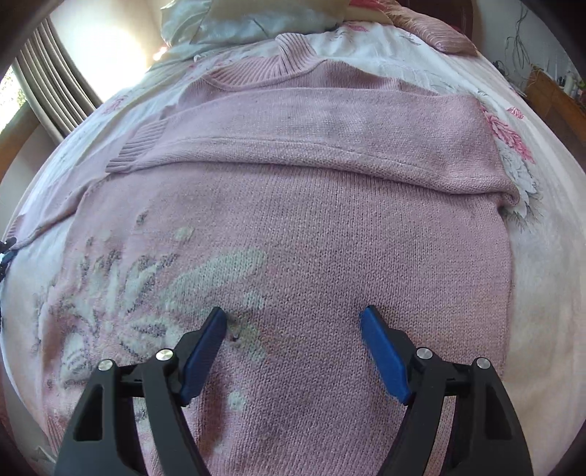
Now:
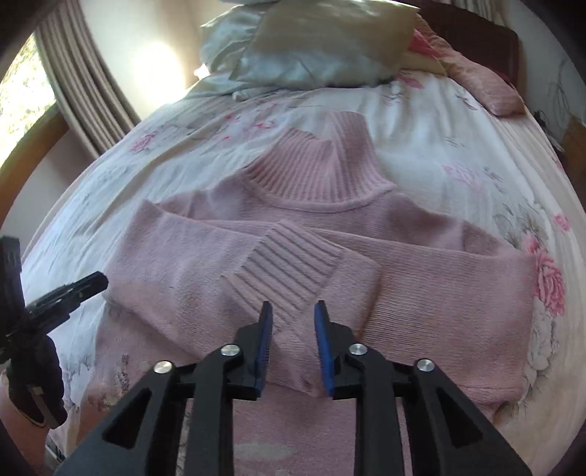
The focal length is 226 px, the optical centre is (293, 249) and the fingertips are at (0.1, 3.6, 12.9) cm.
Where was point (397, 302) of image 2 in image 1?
[346, 116]
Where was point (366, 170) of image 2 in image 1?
[307, 58]
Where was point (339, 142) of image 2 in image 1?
[284, 46]
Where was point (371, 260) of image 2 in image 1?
[316, 96]
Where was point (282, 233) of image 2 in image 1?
[238, 95]
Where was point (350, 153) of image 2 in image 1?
[293, 51]
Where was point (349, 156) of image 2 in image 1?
[293, 53]
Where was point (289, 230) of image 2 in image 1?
[243, 93]
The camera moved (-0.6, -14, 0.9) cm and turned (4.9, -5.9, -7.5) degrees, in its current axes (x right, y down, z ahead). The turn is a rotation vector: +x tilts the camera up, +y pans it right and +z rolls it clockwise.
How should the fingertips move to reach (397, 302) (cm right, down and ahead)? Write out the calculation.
Same point in image 1: (346, 116)
Lens distortion: too large to triangulate
Depth: about 16.7 cm
Right of the camera: about 8.6 cm
Down from the camera: about 4.4 cm
Offset = (right, down, depth) - fingertips = (8.6, 4.4, 16.7) - (0.1, 3.6, 12.9) = (8.5, 0.8, 3.8) cm
Between the fingers? no
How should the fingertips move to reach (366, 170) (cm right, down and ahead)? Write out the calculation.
Same point in image 1: (307, 58)
Lens distortion: too large to triangulate
Depth: about 22.3 cm
Right of the camera: about 7.9 cm
Down from the camera: about -8.5 cm
Offset = (right, down, depth) - fingertips = (7.9, -8.5, 22.3) - (0.1, 3.6, 12.9) = (7.8, -12.1, 9.4) cm
Between the fingers? no
